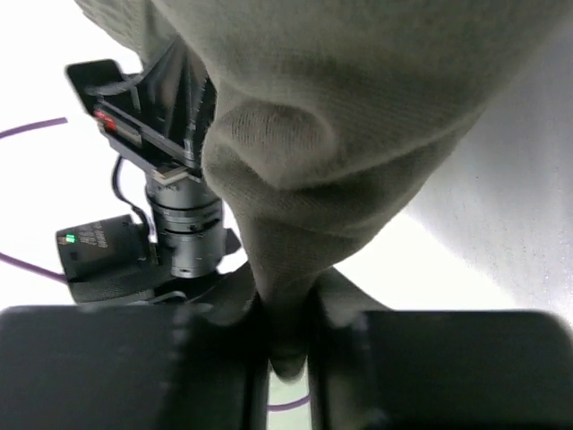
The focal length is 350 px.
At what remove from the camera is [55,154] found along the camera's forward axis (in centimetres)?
55.5

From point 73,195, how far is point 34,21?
0.896 ft

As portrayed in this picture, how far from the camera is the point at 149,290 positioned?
0.827ft

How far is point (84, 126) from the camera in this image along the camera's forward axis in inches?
22.21

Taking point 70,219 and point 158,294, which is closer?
point 158,294

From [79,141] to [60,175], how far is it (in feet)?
0.218

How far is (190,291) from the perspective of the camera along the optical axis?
10.56 inches

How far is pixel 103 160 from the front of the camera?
585mm

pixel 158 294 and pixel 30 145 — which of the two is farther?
pixel 30 145

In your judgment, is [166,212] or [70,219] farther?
[70,219]

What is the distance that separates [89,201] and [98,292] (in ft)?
1.378

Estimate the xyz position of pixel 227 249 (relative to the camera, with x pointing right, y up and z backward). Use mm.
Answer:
(-56, -36, -274)

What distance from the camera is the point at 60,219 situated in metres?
0.576

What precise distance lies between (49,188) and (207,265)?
464mm

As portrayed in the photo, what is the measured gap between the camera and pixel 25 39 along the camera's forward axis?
0.511m

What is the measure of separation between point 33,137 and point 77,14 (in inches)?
8.17

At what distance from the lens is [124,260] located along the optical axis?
251 mm

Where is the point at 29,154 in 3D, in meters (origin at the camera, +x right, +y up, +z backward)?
(-0.440, 0.080, -0.540)

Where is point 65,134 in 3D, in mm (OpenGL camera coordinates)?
(-388, 115, -556)

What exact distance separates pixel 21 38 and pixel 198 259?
51.9 cm

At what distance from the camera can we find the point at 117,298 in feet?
0.797
